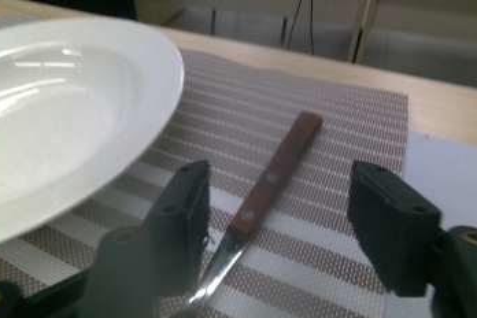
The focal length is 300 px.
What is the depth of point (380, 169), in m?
0.095
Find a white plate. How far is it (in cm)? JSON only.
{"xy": [73, 81], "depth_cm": 22.5}
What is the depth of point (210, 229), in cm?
15.1
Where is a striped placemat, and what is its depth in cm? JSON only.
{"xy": [303, 284], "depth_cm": 13.1}
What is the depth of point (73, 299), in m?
0.064
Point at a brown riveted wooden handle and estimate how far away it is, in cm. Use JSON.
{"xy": [272, 180], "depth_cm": 16.1}
